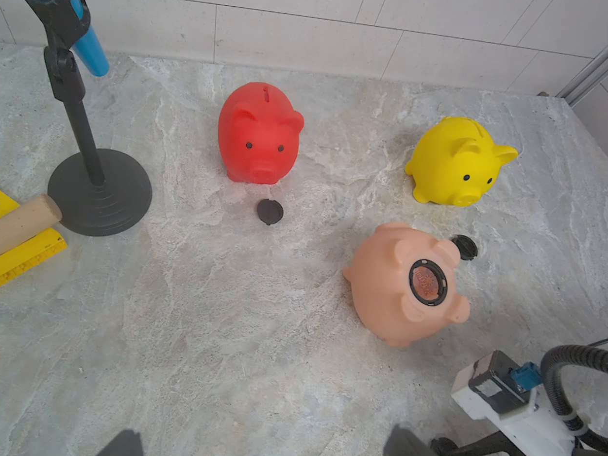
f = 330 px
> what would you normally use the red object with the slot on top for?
it's normally used for saving coins.
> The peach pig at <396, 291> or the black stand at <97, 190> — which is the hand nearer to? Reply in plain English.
Go with the peach pig.
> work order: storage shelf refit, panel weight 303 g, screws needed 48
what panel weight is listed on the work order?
303 g
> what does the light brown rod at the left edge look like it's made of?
it looks like it's made of wood.
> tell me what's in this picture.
three piggy banks in red, yellow and peach sit on a grey marbled surface with a couple of black plugs, a black stand on the left and some robot hardware at the bottom right.
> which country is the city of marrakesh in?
marrakesh is in morocco.
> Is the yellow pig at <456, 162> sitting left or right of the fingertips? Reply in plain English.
That's right.
